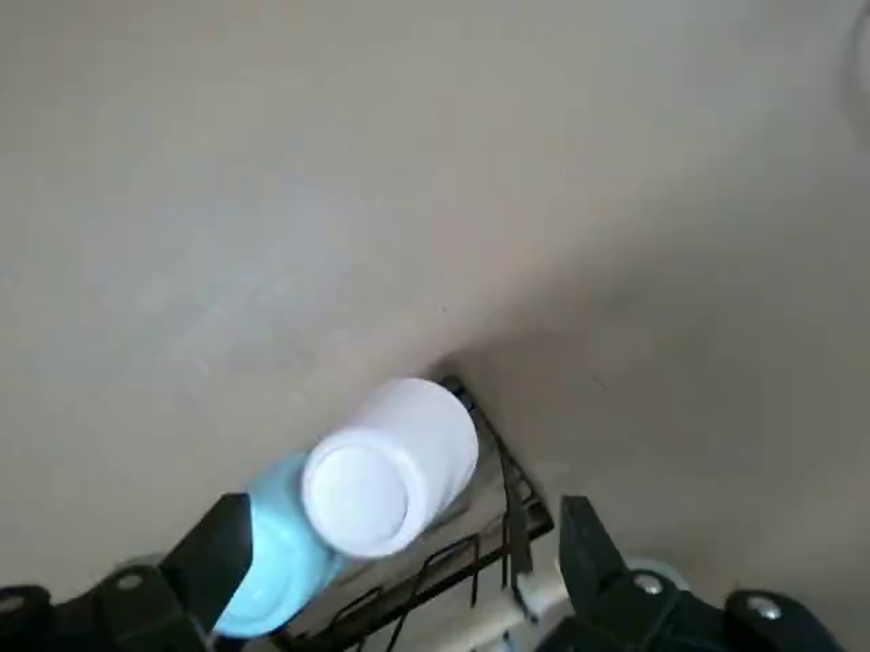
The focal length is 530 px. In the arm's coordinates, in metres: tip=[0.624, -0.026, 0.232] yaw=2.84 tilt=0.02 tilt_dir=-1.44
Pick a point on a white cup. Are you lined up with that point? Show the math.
White cup: pixel (382, 476)
Where the gripper would land: (424, 421)
Error right in the picture ≈ -0.016 m
Error up in the picture ≈ -0.015 m
Picture right, in the arm's axes = (cos(yaw), sin(yaw)) = (cos(2.84), sin(2.84)) = (-0.955, 0.297)
Picture up, in the arm's axes = (-sin(yaw), cos(yaw)) = (-0.297, -0.955)
Move = error right * picture right + error up * picture up = -0.016 * (-0.955, 0.297) + (-0.015) * (-0.297, -0.955) = (0.020, 0.010) m
Target = tip + move = (0.624, -0.026) + (0.020, 0.010) = (0.644, -0.016) m
Distance to move = sqrt(0.020^2 + 0.010^2) = 0.022 m
Lined up (within 0.02 m)? 0.022 >= 0.02, so no
